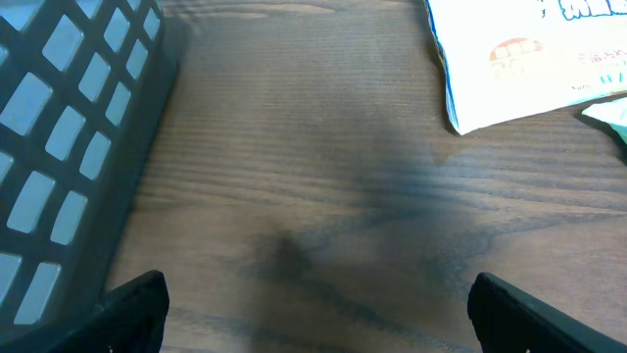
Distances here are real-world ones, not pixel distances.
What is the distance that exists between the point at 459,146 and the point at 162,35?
0.221m

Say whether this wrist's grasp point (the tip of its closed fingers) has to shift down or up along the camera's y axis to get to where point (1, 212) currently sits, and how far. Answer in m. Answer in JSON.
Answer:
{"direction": "up", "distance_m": 0.020}

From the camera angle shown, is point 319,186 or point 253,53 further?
point 253,53

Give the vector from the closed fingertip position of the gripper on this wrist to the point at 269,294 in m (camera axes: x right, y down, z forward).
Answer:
(-0.025, 0.032, 0.084)

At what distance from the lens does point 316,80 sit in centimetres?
24.1

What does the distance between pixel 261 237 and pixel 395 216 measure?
0.268 feet

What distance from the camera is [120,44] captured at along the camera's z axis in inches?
7.19

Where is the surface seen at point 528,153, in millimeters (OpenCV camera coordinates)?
(130, -15, 193)

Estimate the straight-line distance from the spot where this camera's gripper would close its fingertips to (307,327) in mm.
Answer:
87

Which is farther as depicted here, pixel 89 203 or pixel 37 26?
pixel 89 203

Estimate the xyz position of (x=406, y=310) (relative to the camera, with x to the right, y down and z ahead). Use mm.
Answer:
(47, 70, 166)

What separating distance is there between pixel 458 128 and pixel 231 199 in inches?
5.92

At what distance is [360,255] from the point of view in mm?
181

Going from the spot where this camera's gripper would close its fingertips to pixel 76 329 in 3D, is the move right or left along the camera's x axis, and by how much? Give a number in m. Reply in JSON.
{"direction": "left", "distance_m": 0.049}

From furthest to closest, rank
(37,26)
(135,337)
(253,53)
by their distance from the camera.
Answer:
(253,53) → (37,26) → (135,337)

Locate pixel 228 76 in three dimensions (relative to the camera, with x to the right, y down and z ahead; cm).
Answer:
(-7.0, -8.1, 25.5)

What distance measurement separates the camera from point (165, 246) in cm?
20.1

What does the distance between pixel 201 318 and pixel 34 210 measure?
0.317ft

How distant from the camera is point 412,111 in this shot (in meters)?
0.217

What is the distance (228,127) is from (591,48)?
0.235 meters

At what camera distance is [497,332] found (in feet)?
0.266

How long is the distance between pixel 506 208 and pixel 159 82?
9.63 inches

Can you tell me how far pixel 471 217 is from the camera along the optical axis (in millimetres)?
181

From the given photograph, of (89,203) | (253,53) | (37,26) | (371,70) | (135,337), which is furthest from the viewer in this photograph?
(253,53)

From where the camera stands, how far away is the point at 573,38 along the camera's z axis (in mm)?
188

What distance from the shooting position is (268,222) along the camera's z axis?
0.198 metres

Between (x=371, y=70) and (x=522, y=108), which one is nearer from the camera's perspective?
(x=522, y=108)
